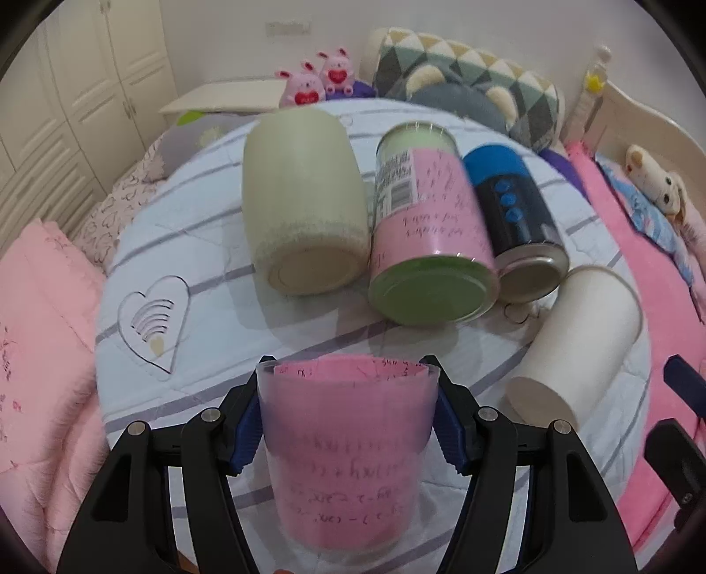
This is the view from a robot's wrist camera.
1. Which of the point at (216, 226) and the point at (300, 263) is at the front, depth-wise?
The point at (300, 263).
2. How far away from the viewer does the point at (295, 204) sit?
About 12.0cm.
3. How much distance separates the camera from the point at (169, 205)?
That's 19.8cm.
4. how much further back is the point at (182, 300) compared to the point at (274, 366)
5.6cm more distance.
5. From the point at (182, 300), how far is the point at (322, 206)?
My estimate is 10.8cm.
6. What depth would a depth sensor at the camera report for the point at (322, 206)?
12.1cm from the camera.
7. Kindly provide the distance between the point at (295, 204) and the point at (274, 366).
It's about 7.2cm.
